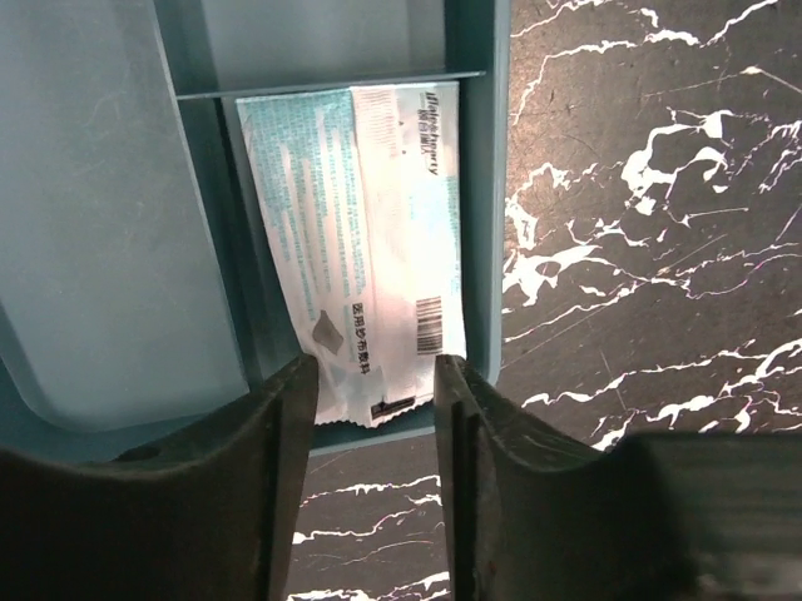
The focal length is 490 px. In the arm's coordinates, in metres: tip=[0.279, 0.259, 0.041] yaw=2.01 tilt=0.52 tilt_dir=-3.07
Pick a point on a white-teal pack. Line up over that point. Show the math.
White-teal pack: at (355, 165)
Going straight down, the gripper lands at: (374, 357)
Gap right in the image: about -0.005 m
Gap up in the image: about 0.056 m
Image right, in the arm's axes = (cos(yaw), sin(yaw)) = (cos(2.01), sin(2.01)) = (-0.425, 0.905)
Image up, in the arm's axes = (-sin(yaw), cos(yaw)) = (-0.905, -0.425)
Move = gap right * image right + gap up * image up = -0.005 * (-0.425, 0.905) + 0.056 * (-0.905, -0.425) = (-0.049, -0.028) m
New position = tip + move = (0.279, 0.259) + (-0.049, -0.028) = (0.230, 0.231) m
Distance to move = sqrt((-0.049)^2 + (-0.028)^2) = 0.056 m
Lined up before the move (within 0.02 m)? 0.056 >= 0.02, so no
